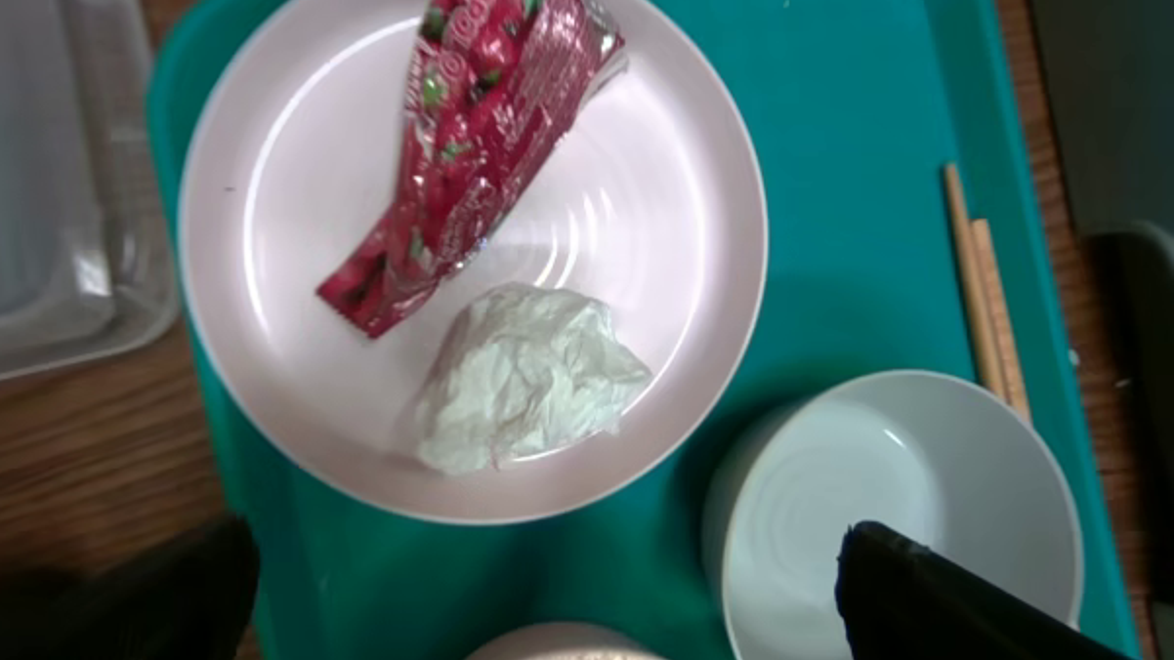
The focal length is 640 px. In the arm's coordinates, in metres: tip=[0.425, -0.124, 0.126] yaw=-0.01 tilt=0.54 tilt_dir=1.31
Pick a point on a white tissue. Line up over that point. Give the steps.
White tissue: pixel (520, 381)
Going straight down, the gripper lands at: (499, 451)
Gap right in the image ≈ 0.006 m
Gap up in the image ≈ 0.021 m
Image right, in the arm's axes = (cos(yaw), sin(yaw)) = (cos(-0.01), sin(-0.01)) = (1.000, -0.010)
Image up, in the arm's axes = (-sin(yaw), cos(yaw)) = (0.010, 1.000)
Move = gap right × image right + gap up × image up = 0.006 × (1.000, -0.010) + 0.021 × (0.010, 1.000) = (0.006, 0.021) m
Goal = tip + move = (0.425, -0.124) + (0.006, 0.021) = (0.431, -0.103) m
Distance to move = √(0.006² + 0.021²) = 0.022 m
Lined up already (within 0.02 m)? 0.022 ≥ 0.02, so no
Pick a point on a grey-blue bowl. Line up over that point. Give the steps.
Grey-blue bowl: pixel (901, 496)
Going straight down, the gripper lands at: (499, 451)
Gap right in the image ≈ 0.153 m
Gap up in the image ≈ -0.022 m
Image right, in the arm's axes = (cos(yaw), sin(yaw)) = (cos(-0.01), sin(-0.01)) = (1.000, -0.010)
Image up, in the arm's axes = (-sin(yaw), cos(yaw)) = (0.010, 1.000)
Move = gap right × image right + gap up × image up = 0.153 × (1.000, -0.010) + (-0.022) × (0.010, 1.000) = (0.153, -0.024) m
Goal = tip + move = (0.425, -0.124) + (0.153, -0.024) = (0.578, -0.148) m
Distance to move = √(0.153² + (-0.024)²) = 0.155 m
Lined up already (within 0.02 m)? 0.155 ≥ 0.02, so no
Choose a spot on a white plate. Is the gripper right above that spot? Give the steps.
White plate: pixel (278, 186)
Going straight down, the gripper lands at: (499, 451)
Gap right in the image ≈ -0.072 m
Gap up in the image ≈ 0.084 m
Image right, in the arm's axes = (cos(yaw), sin(yaw)) = (cos(-0.01), sin(-0.01)) = (1.000, -0.010)
Image up, in the arm's axes = (-sin(yaw), cos(yaw)) = (0.010, 1.000)
Move = gap right × image right + gap up × image up = -0.072 × (1.000, -0.010) + 0.084 × (0.010, 1.000) = (-0.071, 0.085) m
Goal = tip + move = (0.425, -0.124) + (-0.071, 0.085) = (0.354, -0.039) m
Distance to move = √((-0.071)² + 0.085²) = 0.111 m
Lined up (within 0.02 m)? 0.111 ≥ 0.02, so no
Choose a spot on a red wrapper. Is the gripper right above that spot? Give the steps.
Red wrapper: pixel (481, 147)
Going straight down, the gripper lands at: (499, 451)
Gap right in the image ≈ -0.007 m
Gap up in the image ≈ 0.095 m
Image right, in the arm's axes = (cos(yaw), sin(yaw)) = (cos(-0.01), sin(-0.01)) = (1.000, -0.010)
Image up, in the arm's axes = (-sin(yaw), cos(yaw)) = (0.010, 1.000)
Move = gap right × image right + gap up × image up = -0.007 × (1.000, -0.010) + 0.095 × (0.010, 1.000) = (-0.006, 0.095) m
Goal = tip + move = (0.425, -0.124) + (-0.006, 0.095) = (0.419, -0.029) m
Distance to move = √((-0.006)² + 0.095²) = 0.095 m
Lined up (within 0.02 m)? 0.095 ≥ 0.02, so no
